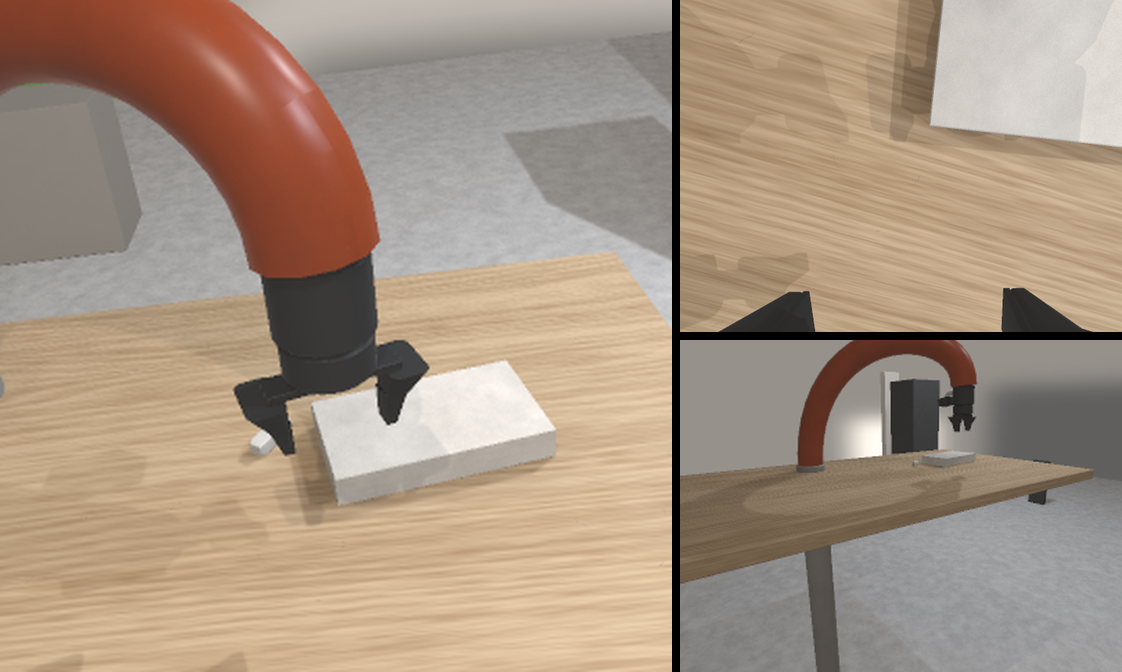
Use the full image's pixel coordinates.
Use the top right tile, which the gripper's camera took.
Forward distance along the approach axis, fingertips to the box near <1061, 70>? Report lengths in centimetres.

9.0 centimetres.

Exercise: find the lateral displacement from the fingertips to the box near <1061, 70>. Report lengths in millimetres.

Right 84 millimetres.

